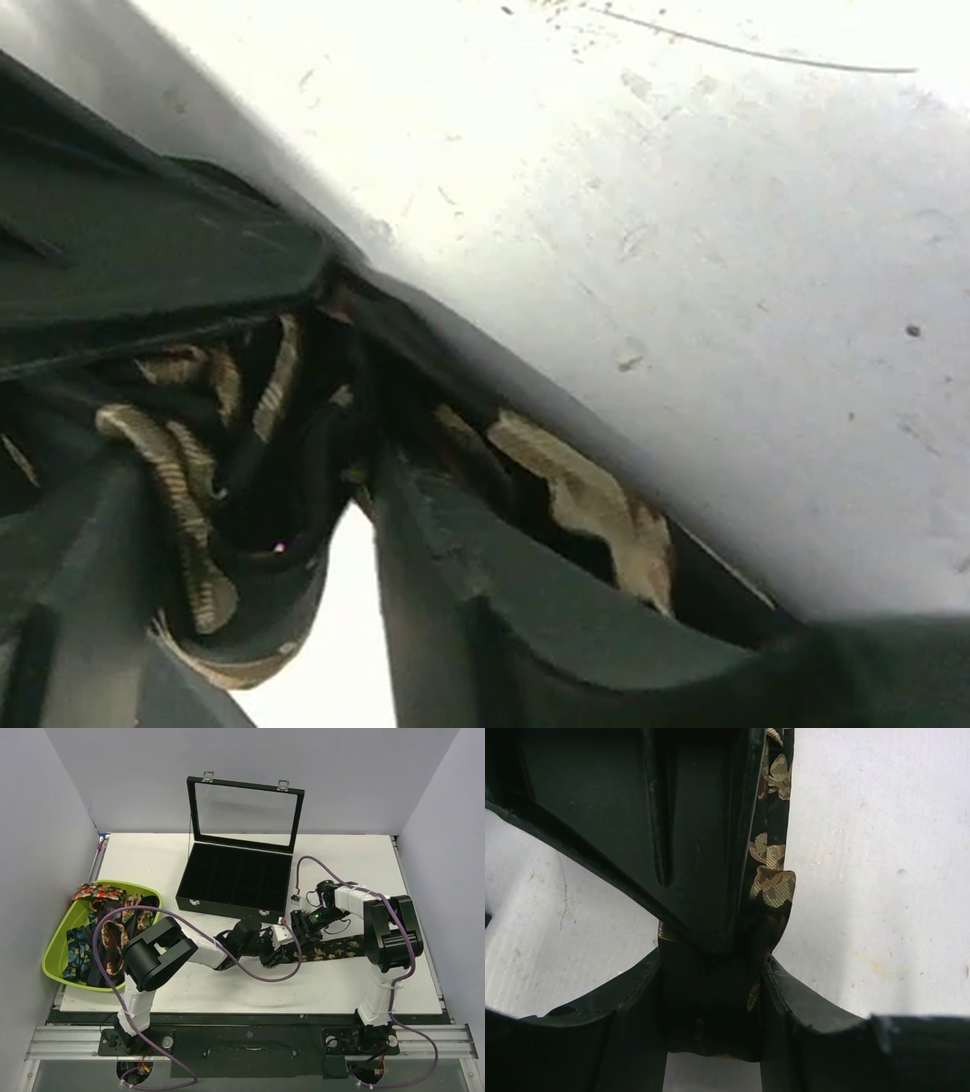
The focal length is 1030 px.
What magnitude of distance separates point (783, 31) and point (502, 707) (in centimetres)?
6.1

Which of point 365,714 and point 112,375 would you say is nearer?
point 112,375

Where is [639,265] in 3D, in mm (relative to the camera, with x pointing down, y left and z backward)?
(-11, -16, -117)

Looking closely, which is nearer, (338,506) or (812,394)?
(812,394)

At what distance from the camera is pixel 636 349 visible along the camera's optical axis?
124mm

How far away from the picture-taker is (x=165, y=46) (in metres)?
0.148

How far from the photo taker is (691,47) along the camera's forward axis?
99mm

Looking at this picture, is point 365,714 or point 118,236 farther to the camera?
point 365,714

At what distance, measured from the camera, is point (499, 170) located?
0.122m

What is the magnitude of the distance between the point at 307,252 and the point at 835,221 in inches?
2.77

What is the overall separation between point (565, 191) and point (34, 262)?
0.069 metres

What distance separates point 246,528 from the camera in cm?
14.2

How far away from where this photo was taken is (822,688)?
0.129ft

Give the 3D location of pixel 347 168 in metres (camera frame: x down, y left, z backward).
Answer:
(-0.027, 0.019, -0.138)

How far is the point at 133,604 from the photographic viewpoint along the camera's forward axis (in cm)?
11.8

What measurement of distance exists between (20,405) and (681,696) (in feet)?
0.450

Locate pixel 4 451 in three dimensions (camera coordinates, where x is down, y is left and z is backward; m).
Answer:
(0.014, 0.077, -0.153)

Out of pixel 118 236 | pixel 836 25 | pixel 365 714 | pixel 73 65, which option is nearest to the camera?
pixel 836 25

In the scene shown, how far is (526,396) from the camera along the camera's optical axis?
5.56 inches

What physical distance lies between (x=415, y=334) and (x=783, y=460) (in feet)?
0.166

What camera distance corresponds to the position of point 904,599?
0.121 meters

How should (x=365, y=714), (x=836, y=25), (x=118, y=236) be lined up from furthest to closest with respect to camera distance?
(x=365, y=714) → (x=118, y=236) → (x=836, y=25)

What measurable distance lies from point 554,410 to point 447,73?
4.6 centimetres
